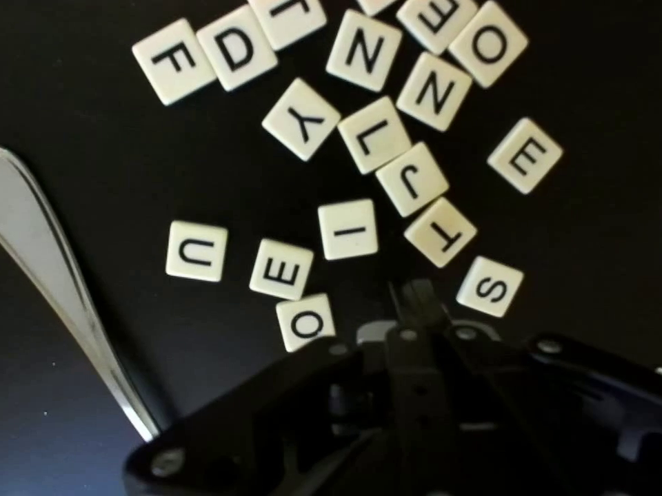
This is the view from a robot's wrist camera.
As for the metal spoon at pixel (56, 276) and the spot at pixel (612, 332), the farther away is the spot at pixel (612, 332).
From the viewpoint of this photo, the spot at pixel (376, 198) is 17.2 centimetres away.
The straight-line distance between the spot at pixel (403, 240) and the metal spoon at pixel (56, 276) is 11.9 centimetres.
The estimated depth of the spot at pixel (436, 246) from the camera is 17.8 centimetres.
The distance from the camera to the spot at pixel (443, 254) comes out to 17.9 centimetres.
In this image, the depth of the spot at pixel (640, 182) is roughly 18.0 centimetres.
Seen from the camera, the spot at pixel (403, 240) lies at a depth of 17.7 centimetres.
